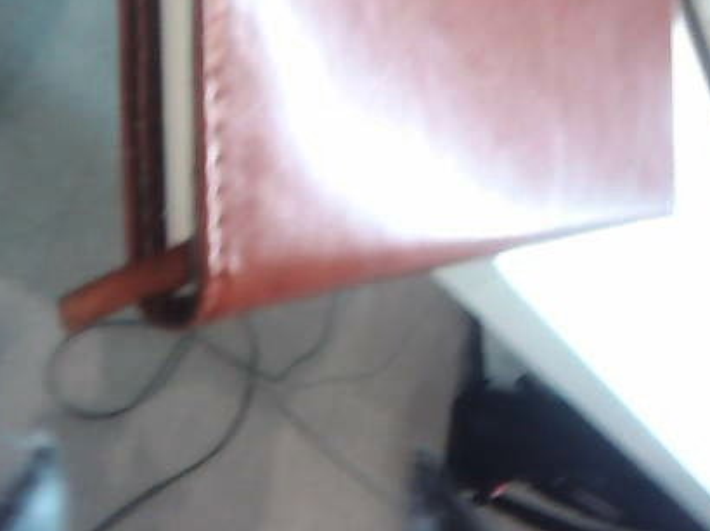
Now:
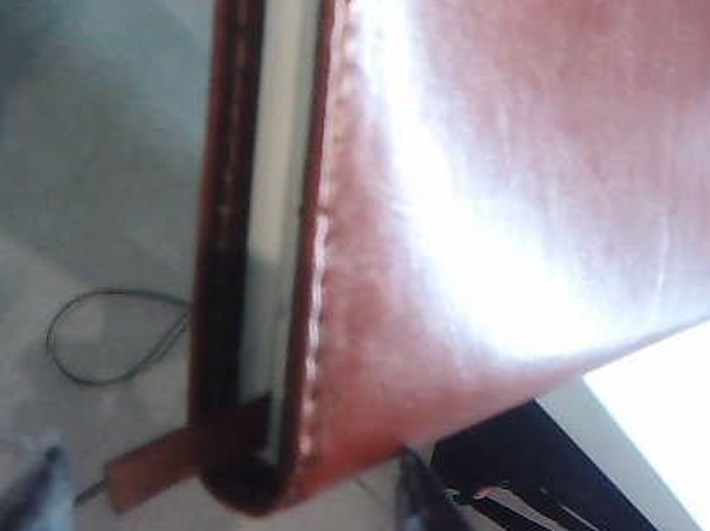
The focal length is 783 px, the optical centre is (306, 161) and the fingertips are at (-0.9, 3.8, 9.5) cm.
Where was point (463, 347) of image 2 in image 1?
[356, 210]
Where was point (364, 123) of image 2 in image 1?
[237, 7]
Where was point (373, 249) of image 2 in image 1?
[257, 110]
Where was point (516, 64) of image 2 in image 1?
out of view
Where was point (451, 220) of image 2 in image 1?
[329, 94]
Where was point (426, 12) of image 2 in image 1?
out of view
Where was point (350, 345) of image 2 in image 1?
[248, 186]
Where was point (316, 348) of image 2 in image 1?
[217, 184]
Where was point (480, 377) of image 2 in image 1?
[379, 241]
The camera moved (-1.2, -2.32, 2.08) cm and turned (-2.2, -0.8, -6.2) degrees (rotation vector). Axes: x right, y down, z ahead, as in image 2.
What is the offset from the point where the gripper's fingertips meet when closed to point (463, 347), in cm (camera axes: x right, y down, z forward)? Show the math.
In image 1: (356, 210)
Lens distortion: small
Corrected for the turn = (356, 210) rotated by (2.2, 0.8, 6.2) degrees = (363, 186)
Shift in y = 186 - 347 = -161 px
Pixels from centre = 186 - 161 = 25 px
Depth = (focal length · move down - pixels from centre · move ahead) / shift = (783 · (-2.32) - 25 · 2.08) / (-161) = (-1816.56 - 52) / (-161) = -1868.56 / (-161) = 11.6 cm
Right of the camera = (x - centre x) · depth / focal length = (463 - 306) · 11.6 / 783 = 2.3 cm
Down from the camera = (y - centre y) · depth / focal length = (347 - 161) · 11.6 / 783 = 2.8 cm
Offset = (right, down, depth) - fingertips = (2.3, 2.8, 11.6) - (-0.9, 3.8, 9.5) = (3.2, -1.0, 2.1) cm
Would closing now pinch that exact spot? no
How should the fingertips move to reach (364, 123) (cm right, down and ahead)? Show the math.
In image 1: (237, 7)
Lens distortion: small
Corrected for the turn = (237, 7) rotated by (2.2, 0.8, 6.2) degrees = (266, -30)
Shift in y = -30 - 123 = -153 px
Pixels from centre = -30 - 161 = -191 px
Depth = (focal length · move down - pixels from centre · move ahead) / shift = (783 · (-2.32) - (-191) · 2.08) / (-153) = (-1816.56 - (-397.28)) / (-153) = -1419.28 / (-153) = 9.3 cm
Right of the camera = (x - centre x) · depth / focal length = (364 - 306) · 9.3 / 783 = 0.7 cm
Down from the camera = (y - centre y) · depth / focal length = (123 - 161) · 9.3 / 783 = -0.5 cm
Offset = (right, down, depth) - fingertips = (0.7, -0.5, 9.3) - (-0.9, 3.8, 9.5) = (1.6, -4.3, -0.2) cm
Would closing now pinch that exact spot? no
